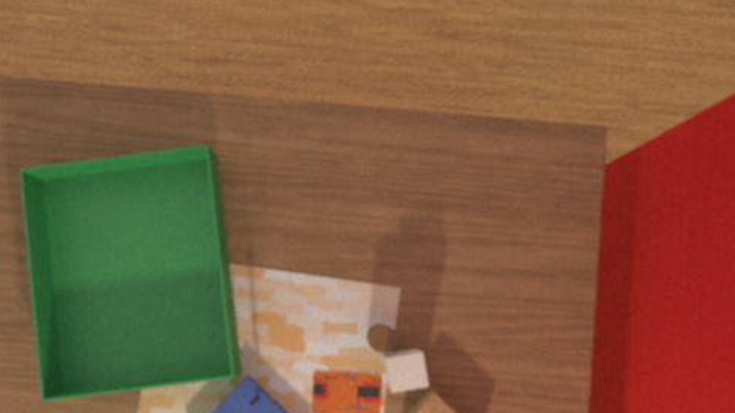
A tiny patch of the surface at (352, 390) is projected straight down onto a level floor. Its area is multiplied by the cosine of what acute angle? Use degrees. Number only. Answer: 0
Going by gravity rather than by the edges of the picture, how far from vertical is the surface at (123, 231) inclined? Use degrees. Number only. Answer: 90
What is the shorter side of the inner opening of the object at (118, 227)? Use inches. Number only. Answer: 8.8
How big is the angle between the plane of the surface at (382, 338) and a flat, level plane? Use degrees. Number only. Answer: 0
